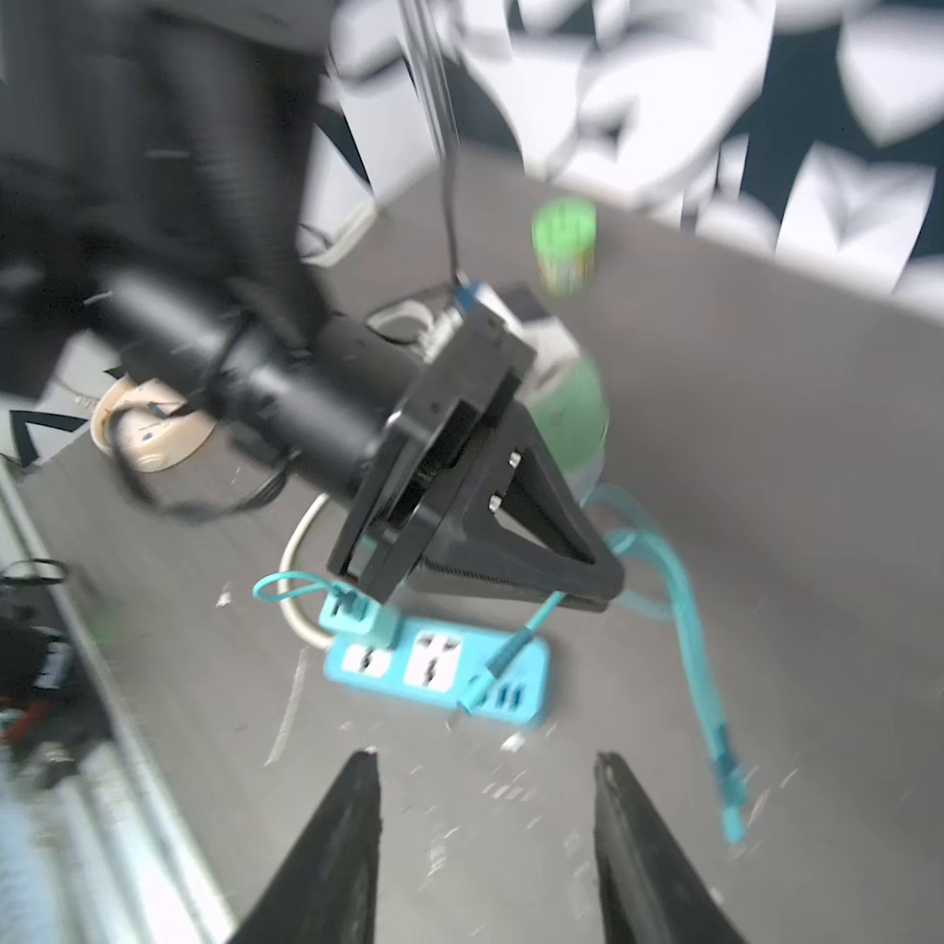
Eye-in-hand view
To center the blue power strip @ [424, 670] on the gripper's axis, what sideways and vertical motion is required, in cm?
left 6.1, then down 18.6

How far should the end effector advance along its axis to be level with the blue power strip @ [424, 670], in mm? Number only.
207

